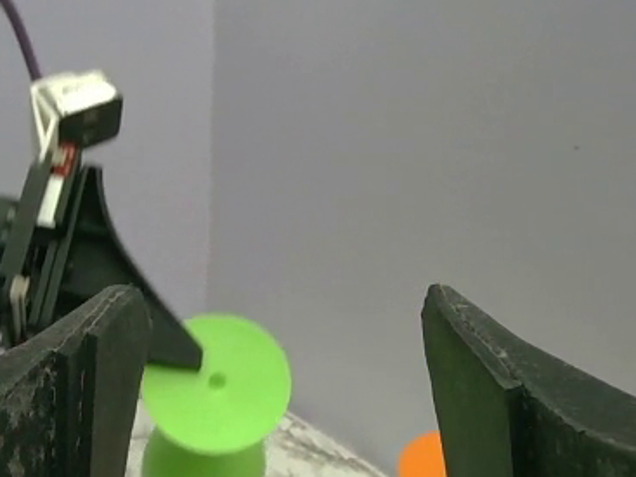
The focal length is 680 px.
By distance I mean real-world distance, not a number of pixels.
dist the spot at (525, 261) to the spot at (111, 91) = 474 mm
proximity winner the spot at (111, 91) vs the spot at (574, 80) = the spot at (111, 91)
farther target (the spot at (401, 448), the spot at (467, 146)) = the spot at (401, 448)
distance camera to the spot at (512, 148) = 681 mm
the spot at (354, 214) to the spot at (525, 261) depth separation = 158 mm
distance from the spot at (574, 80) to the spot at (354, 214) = 330 mm
